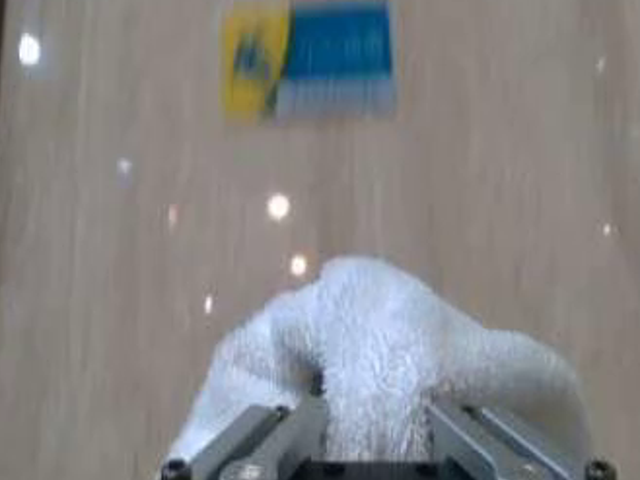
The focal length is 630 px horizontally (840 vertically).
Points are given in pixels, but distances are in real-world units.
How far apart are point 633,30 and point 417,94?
0.530 ft

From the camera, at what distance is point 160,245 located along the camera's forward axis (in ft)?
1.413

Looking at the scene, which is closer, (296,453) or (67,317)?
(296,453)

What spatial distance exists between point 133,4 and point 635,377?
398mm

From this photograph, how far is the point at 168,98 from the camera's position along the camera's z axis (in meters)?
0.451

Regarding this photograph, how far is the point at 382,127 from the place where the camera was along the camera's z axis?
44.0cm

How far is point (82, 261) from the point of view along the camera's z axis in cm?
43.1

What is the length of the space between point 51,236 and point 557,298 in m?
0.340

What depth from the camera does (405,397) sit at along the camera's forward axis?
0.557 feet

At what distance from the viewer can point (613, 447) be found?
39.2cm

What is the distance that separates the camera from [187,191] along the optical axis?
0.437 meters

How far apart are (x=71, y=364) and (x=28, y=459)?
0.049 meters

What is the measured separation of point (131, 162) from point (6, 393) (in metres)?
0.137

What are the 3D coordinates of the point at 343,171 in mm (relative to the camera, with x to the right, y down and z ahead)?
(16, -36, 435)

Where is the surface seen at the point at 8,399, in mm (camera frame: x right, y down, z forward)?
(-200, 76, 415)

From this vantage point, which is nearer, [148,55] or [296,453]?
[296,453]

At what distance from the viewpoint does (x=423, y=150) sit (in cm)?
43.5

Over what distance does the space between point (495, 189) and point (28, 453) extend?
329 mm

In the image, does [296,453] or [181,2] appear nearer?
[296,453]

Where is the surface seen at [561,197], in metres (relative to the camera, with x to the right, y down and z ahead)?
(0.163, -0.022, 0.424)

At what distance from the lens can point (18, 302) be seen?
0.427m
